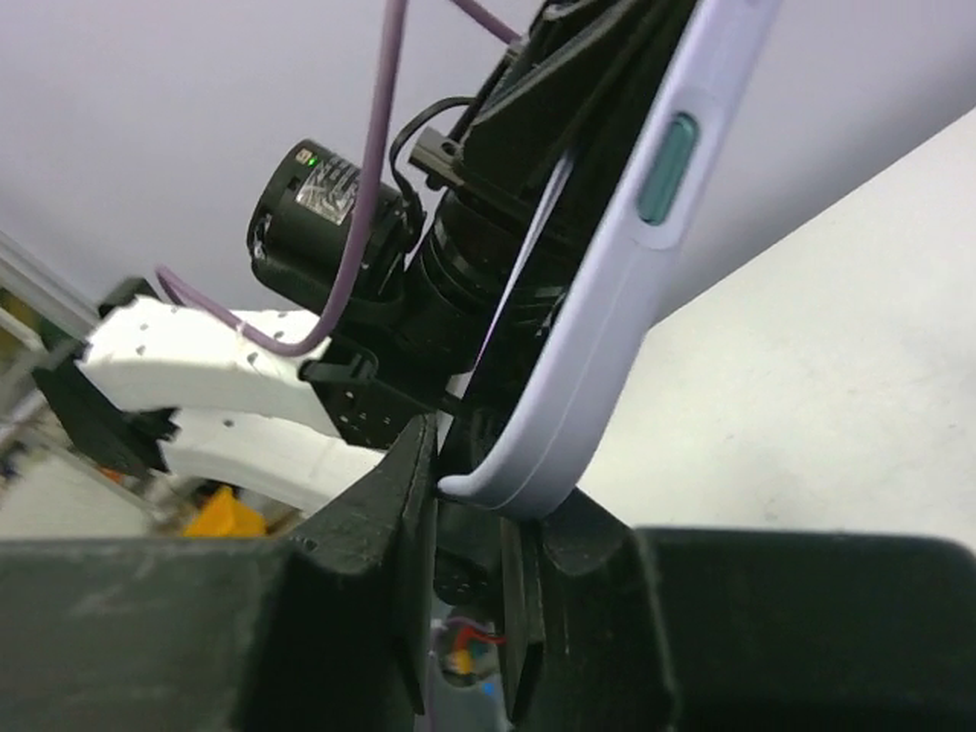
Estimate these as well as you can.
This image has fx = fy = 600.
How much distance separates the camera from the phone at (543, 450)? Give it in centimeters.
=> 8.3 centimeters
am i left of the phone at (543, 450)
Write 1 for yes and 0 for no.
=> 1
